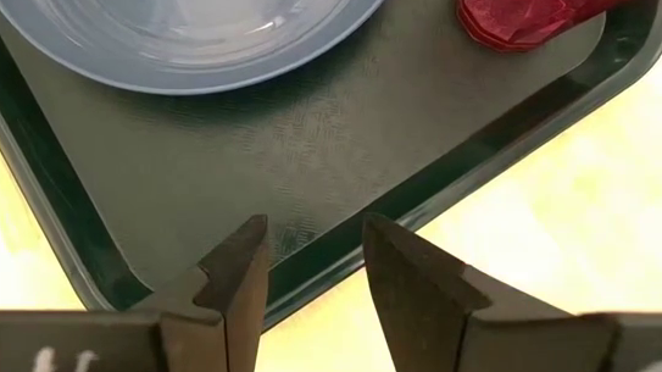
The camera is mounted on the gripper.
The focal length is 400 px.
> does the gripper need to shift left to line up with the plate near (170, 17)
yes
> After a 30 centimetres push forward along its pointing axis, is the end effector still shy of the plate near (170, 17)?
no
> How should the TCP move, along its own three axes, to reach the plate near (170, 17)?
left: 6.9 centimetres / up: 5.4 centimetres / forward: 13.3 centimetres
